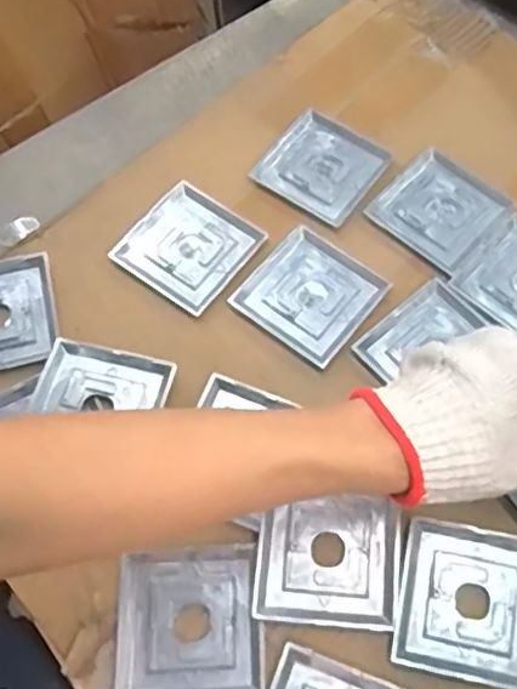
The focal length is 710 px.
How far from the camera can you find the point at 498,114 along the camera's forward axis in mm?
609

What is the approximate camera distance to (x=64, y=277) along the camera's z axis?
0.566 m

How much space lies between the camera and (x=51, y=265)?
0.568m

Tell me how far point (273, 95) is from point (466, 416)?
375 millimetres

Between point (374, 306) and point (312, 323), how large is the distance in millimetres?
49

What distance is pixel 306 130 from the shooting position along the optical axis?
60.4 centimetres

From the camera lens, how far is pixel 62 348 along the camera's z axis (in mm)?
525

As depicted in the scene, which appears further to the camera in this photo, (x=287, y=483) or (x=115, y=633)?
(x=115, y=633)

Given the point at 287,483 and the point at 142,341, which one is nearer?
the point at 287,483

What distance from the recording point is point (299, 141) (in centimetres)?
60.1

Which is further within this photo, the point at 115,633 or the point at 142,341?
the point at 142,341

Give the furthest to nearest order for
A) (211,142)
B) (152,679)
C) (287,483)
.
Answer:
1. (211,142)
2. (152,679)
3. (287,483)

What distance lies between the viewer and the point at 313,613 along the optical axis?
0.442m

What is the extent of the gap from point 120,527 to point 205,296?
25.1 cm

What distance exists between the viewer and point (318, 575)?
1.479ft

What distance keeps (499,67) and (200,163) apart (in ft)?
0.938

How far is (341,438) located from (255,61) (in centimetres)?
42.1

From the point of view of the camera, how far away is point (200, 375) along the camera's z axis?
51.6 cm

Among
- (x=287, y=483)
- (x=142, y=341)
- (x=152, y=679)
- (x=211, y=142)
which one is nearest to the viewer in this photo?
(x=287, y=483)

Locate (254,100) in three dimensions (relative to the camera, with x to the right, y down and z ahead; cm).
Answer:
(-0.4, -21.4, 62.2)

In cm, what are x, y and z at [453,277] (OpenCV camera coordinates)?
(15.0, -5.2, 54.1)

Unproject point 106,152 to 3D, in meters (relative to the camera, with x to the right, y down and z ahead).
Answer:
(-0.131, -0.167, 0.623)

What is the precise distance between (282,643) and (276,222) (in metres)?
0.312
